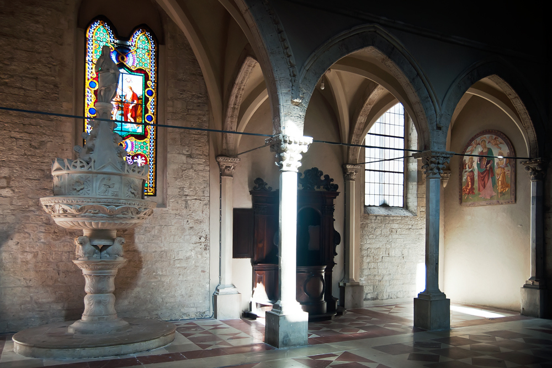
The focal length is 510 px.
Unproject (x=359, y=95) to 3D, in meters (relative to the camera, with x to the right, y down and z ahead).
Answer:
(1.70, -1.79, 10.24)

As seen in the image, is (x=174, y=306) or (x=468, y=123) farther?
(x=468, y=123)

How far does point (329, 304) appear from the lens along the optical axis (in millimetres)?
9133

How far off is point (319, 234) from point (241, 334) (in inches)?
110

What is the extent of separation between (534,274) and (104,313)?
7.51 meters

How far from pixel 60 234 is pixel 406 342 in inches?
207

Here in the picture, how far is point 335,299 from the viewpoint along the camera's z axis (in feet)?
30.2

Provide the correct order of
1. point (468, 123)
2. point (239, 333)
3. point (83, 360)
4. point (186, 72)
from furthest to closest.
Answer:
1. point (468, 123)
2. point (186, 72)
3. point (239, 333)
4. point (83, 360)

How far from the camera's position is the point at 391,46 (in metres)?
7.63

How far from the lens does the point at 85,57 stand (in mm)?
8078

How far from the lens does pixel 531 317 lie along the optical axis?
30.0 ft

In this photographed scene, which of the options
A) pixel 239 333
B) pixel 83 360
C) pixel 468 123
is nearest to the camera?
pixel 83 360

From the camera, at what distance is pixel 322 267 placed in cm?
904

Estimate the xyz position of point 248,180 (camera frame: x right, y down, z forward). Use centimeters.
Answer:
(-52, -7, 936)

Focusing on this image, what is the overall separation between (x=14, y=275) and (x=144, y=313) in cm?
203

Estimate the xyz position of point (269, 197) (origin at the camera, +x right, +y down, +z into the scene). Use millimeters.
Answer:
(-115, 250, 9156)

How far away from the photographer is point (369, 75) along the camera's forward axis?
8820 mm

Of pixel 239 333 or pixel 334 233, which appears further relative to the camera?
pixel 334 233

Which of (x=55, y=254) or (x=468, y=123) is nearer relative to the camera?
(x=55, y=254)

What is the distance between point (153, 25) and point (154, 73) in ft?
2.66

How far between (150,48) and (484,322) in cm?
743

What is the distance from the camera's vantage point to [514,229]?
10.1m

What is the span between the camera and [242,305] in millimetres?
9078
